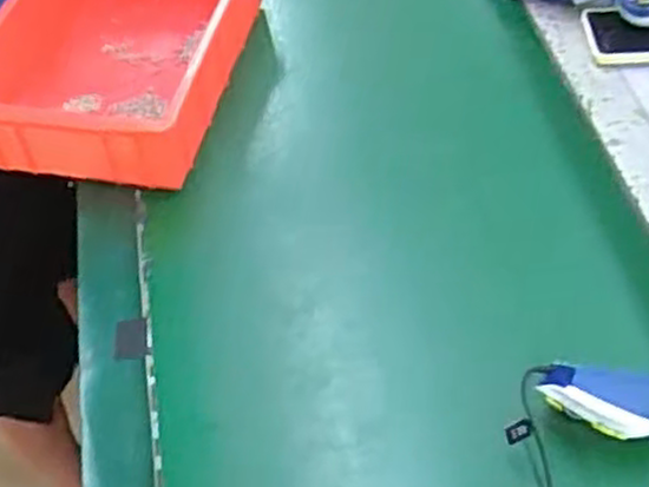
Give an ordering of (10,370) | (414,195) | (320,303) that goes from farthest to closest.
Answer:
(10,370) > (414,195) > (320,303)

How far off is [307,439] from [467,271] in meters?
0.213

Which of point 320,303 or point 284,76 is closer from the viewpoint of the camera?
point 320,303

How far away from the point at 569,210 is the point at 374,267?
0.590 ft

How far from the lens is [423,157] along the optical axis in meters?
0.859

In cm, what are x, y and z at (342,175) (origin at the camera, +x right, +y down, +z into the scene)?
(1.7, -6.3, 83.9)

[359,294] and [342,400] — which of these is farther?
[359,294]

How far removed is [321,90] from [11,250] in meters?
0.365

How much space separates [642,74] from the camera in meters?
0.813

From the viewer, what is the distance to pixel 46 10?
885 millimetres

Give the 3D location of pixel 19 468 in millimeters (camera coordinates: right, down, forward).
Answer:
(-459, 339, 1399)

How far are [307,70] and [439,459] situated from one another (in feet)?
1.455

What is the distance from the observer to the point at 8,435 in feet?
4.661

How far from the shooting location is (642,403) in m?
0.564

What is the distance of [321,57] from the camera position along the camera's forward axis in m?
0.904

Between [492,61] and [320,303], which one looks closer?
[320,303]

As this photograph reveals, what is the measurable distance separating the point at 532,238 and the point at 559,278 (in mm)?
61

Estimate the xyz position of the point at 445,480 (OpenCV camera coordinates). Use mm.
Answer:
(78, 153, 588)

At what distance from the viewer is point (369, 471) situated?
23.87 inches

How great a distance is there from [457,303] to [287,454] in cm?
18.7

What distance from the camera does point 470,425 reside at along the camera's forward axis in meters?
0.613

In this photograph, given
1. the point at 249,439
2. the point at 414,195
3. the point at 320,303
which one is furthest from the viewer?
the point at 414,195

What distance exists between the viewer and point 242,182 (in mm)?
840
